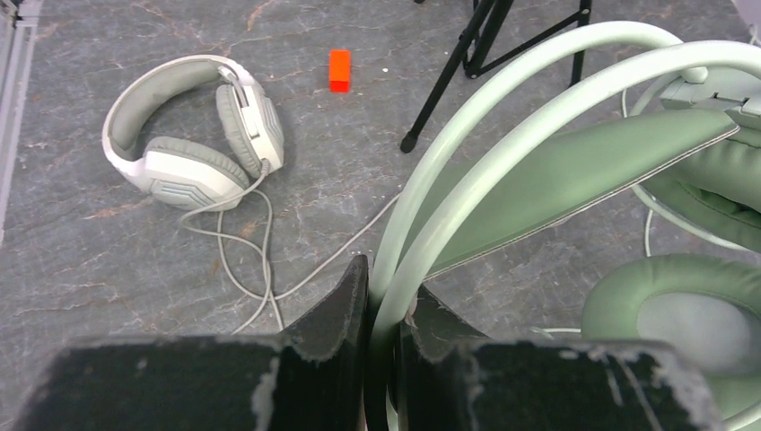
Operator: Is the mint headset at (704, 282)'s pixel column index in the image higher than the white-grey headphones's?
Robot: yes
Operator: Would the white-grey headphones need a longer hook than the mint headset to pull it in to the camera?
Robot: yes
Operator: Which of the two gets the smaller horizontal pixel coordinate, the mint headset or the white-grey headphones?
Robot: the white-grey headphones
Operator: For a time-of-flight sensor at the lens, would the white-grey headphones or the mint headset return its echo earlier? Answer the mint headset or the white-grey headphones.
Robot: the mint headset
